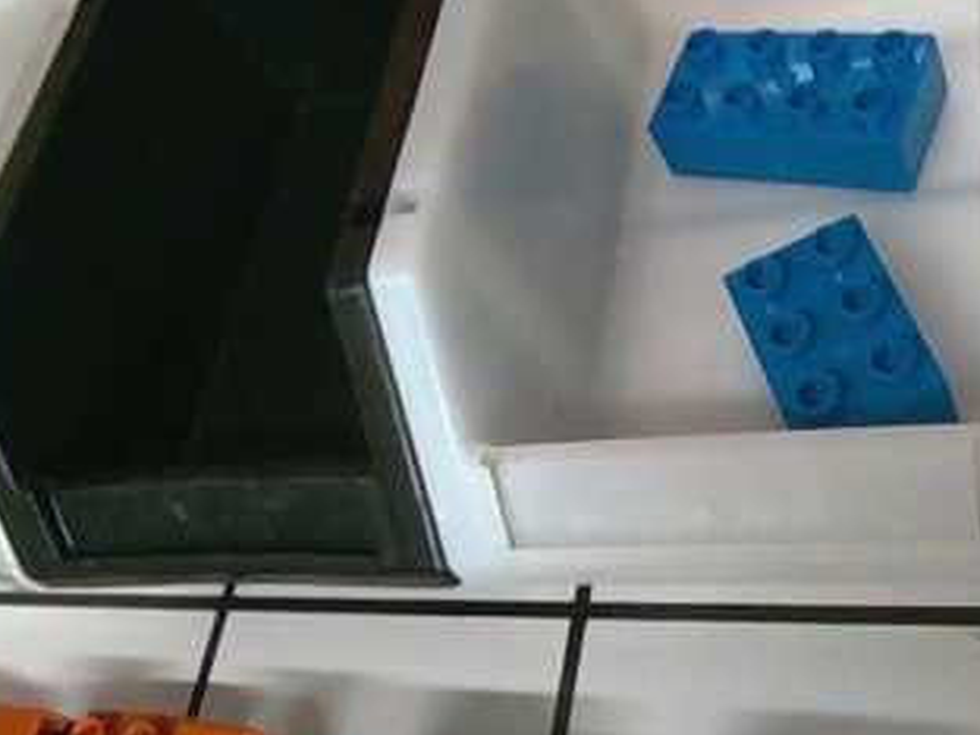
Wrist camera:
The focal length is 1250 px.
- If the black bin seen at x=158, y=350 is the target, which direction of camera turn would worsen the aim, left or right?
- Right
- Suppose the blue brick seen at x=827, y=325 gets nudged to the right in the picture; would it end up more centred?
- No
- If the gripper ignored the item closer to the image's bottom edge, which of the blue lego seen at x=815, y=108 or the blue brick seen at x=827, y=325 would it pick?
- The blue lego
